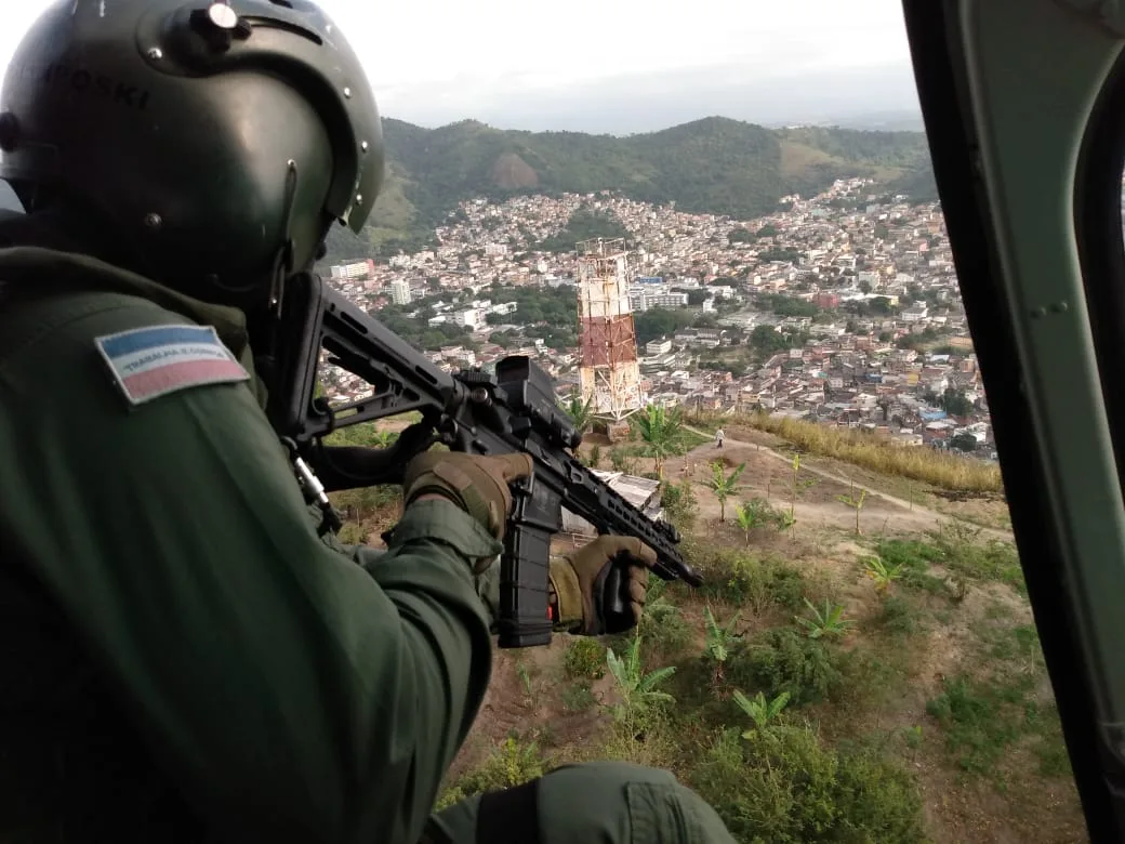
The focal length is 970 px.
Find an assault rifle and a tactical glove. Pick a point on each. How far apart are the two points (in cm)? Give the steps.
Assault rifle: at (461, 430), depth ≈ 126.8 cm
Tactical glove: at (468, 483), depth ≈ 92.3 cm
Gap in the image plane ≈ 6.3 cm
Depth gap = 126.8 - 92.3 = 34.5 cm
Total distance = sqrt(gap in the image plane^2 + depth gap^2) = sqrt(6.3^2 + 34.5^2) = 35.1 cm
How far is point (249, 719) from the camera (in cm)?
63.2
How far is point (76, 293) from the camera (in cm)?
68.6
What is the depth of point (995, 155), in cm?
73.4
